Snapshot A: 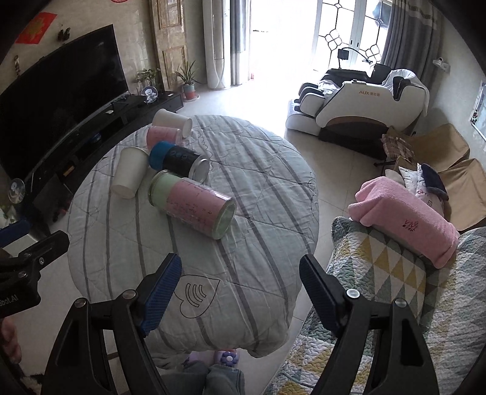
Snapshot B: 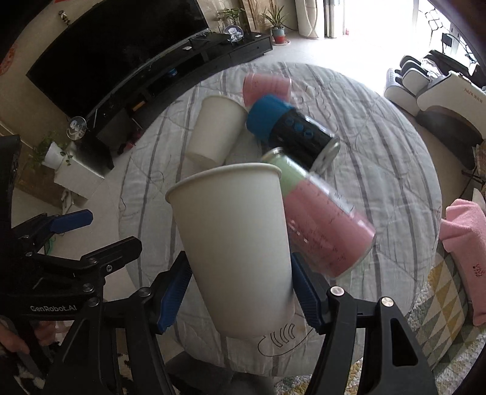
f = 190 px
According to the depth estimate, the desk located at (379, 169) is 20.1 cm from the camera.
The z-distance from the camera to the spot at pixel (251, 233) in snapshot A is 29.0 cm.
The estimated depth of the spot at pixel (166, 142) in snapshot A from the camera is 33.5 cm.
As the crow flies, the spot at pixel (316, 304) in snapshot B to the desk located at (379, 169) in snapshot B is 22.9 cm.
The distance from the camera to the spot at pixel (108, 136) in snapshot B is 143.1 cm.
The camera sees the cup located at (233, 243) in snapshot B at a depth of 8.2 cm.
